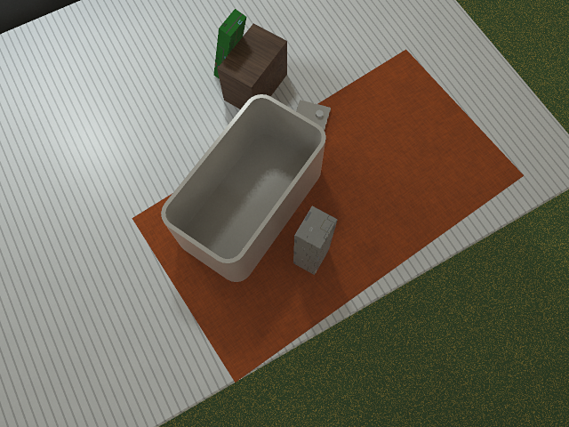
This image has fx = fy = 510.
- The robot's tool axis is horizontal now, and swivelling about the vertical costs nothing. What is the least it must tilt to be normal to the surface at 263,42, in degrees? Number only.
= 90
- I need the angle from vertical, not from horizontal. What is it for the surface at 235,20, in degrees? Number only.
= 76
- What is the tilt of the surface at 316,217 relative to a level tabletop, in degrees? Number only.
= 0
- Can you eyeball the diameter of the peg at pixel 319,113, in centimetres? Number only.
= 1.4
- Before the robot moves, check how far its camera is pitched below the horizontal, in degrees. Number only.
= 70
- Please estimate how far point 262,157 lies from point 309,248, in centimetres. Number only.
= 25.9
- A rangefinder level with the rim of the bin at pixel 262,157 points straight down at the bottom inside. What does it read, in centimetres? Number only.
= 12.2
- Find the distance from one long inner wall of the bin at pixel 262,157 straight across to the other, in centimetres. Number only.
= 13.2
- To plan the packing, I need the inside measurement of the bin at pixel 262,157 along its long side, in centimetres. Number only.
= 25.5
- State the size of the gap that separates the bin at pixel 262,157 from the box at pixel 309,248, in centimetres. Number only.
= 4.6
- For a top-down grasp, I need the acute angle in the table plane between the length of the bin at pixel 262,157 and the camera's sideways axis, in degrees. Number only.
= 56
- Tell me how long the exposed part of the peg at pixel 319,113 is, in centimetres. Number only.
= 0.7
